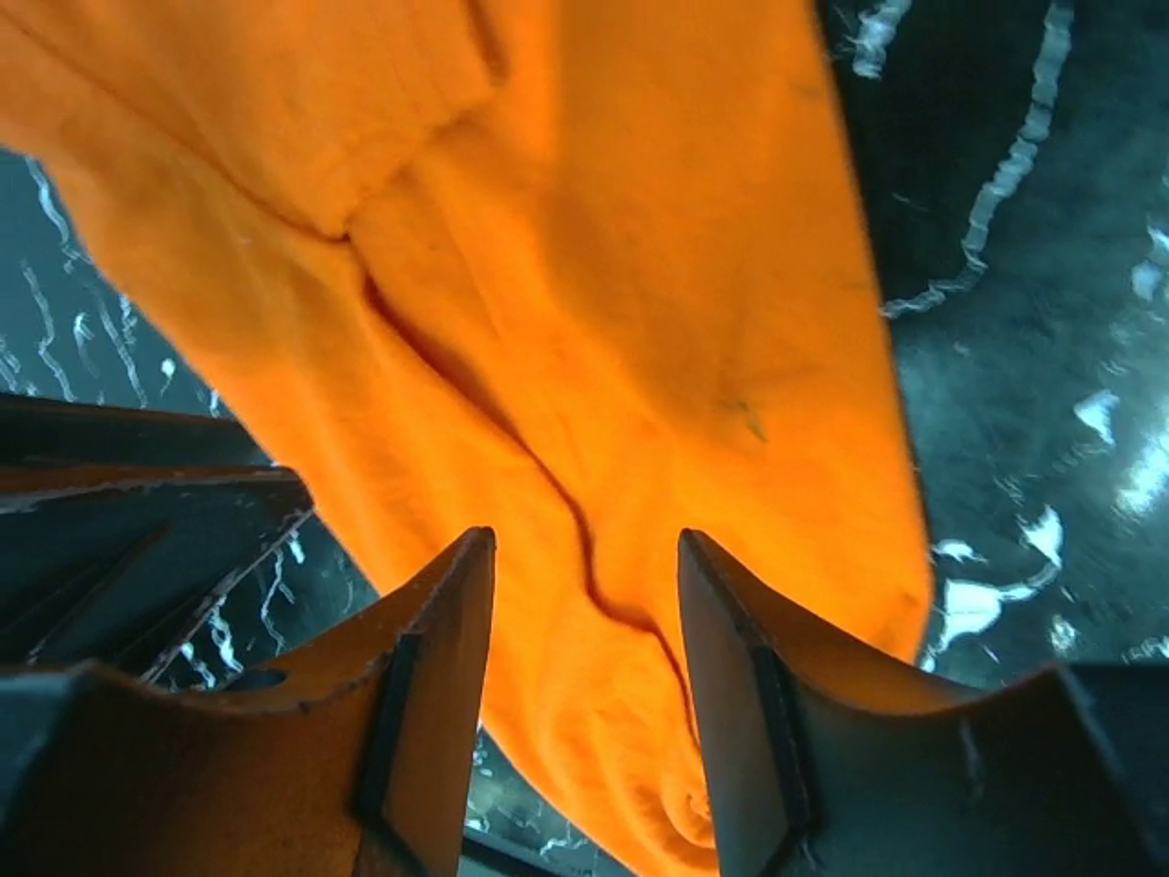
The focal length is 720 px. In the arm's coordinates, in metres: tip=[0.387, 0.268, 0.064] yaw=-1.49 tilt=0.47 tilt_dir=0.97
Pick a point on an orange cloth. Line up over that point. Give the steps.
Orange cloth: pixel (517, 265)
Going straight down, the gripper lands at: (650, 431)
Gap right in the image: about -0.034 m
Gap up in the image: about 0.041 m
Image right, in the arm's axes = (cos(yaw), sin(yaw)) = (cos(-1.49), sin(-1.49)) = (0.081, -0.997)
Image up, in the arm's axes = (-sin(yaw), cos(yaw)) = (0.997, 0.081)
Move = gap right * image right + gap up * image up = -0.034 * (0.081, -0.997) + 0.041 * (0.997, 0.081) = (0.038, 0.037) m
Goal = tip + move = (0.387, 0.268) + (0.038, 0.037) = (0.425, 0.305) m
Length of the move = sqrt(0.038^2 + 0.037^2) = 0.053 m
Already lined up (within 0.02 m)? 0.053 >= 0.02, so no
